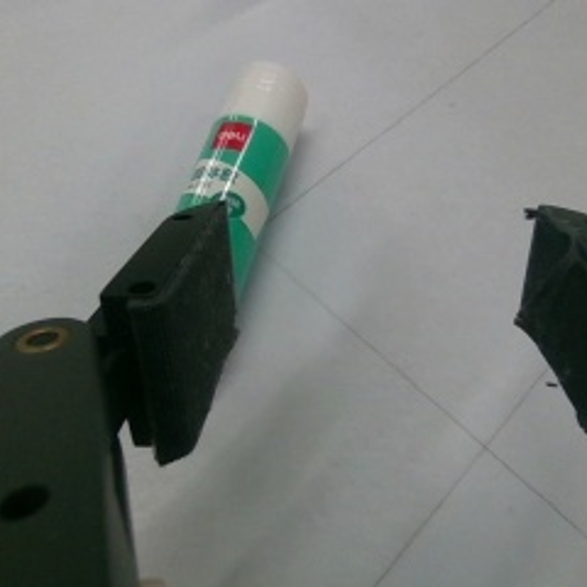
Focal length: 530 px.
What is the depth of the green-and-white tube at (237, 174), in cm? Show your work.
Physical size ≈ 2.3 cm
Edges: (199, 161), (277, 189)
Apparent size = sqrt((277 - 199)^2 + (189 - 161)^2) = 83 px
Distance from the camera = focal length * physical size / apparent size = 530 * 2.3 / 83 = 14.7 cm
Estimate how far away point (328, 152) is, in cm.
18.4
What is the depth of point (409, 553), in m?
0.126
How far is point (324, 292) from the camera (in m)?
0.158
